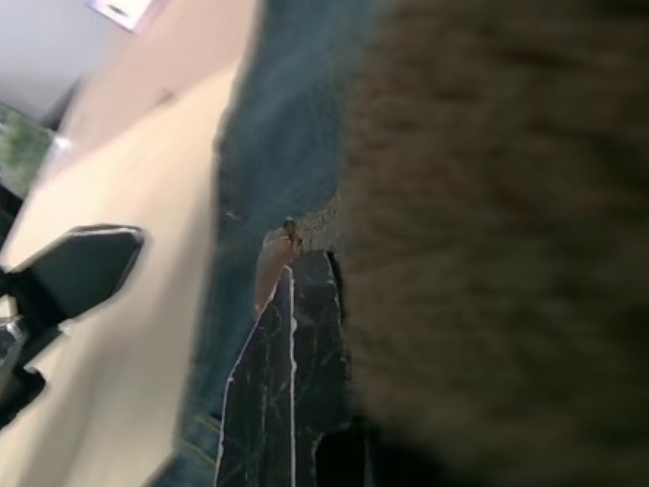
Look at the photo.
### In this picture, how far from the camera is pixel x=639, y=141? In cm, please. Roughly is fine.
7 cm

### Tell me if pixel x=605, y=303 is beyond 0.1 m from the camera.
no

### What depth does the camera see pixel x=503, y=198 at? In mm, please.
74 mm

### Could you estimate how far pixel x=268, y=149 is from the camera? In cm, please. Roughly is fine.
25 cm

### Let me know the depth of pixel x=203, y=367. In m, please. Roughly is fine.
0.23 m

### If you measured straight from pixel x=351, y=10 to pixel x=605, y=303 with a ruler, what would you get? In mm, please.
208 mm

